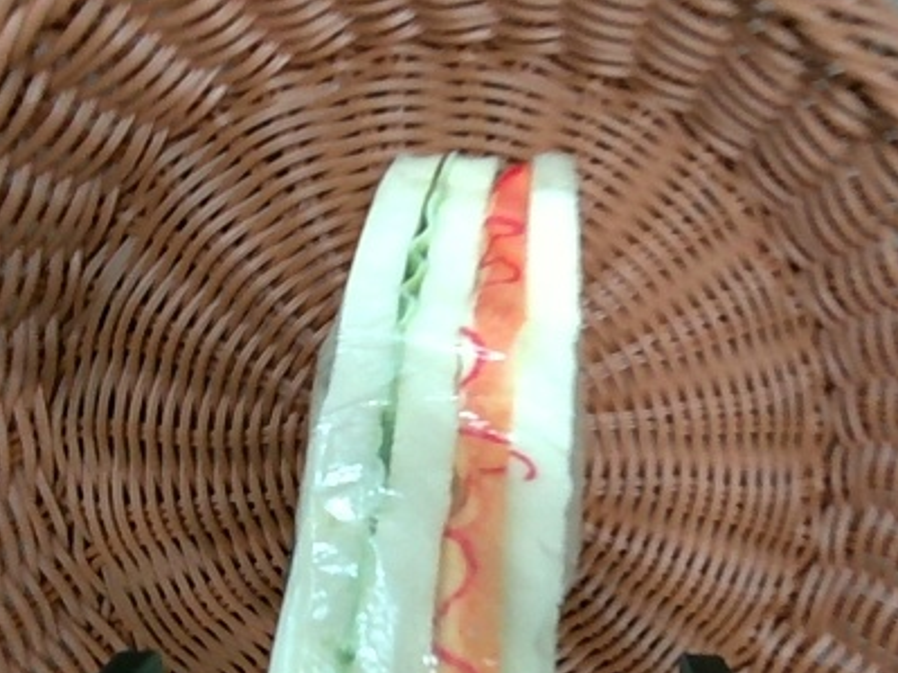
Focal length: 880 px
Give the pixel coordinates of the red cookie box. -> Not in view.
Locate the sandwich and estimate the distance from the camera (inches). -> (444, 491), 6.3 inches
